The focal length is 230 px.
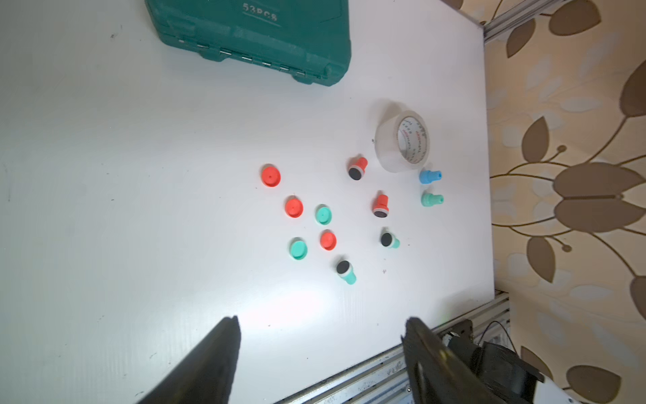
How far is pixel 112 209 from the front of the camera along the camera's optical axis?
0.771ft

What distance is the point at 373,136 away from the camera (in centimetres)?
41.5

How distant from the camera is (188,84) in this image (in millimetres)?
273

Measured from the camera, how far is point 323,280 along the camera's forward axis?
354 millimetres

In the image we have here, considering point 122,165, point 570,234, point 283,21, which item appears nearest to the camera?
point 122,165

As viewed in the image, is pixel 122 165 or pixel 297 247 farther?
pixel 297 247

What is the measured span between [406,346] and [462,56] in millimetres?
701

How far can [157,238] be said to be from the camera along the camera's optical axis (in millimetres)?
253

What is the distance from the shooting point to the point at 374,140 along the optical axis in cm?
41.6

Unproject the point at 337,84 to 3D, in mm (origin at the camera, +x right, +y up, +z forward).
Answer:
(26, 185, 380)

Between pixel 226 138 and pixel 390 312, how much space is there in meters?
0.394

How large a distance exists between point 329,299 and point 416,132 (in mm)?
324

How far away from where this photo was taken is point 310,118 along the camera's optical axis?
0.352 m

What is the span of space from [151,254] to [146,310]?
0.186 feet

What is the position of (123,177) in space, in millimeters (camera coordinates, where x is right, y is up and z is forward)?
(-212, 24, 240)

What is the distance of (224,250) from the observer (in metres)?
0.287

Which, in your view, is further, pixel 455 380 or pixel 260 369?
pixel 260 369

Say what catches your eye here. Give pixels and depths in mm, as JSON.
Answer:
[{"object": "teal stamp", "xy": [431, 199], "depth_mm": 459}, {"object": "blue stamp", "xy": [429, 177], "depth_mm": 459}]
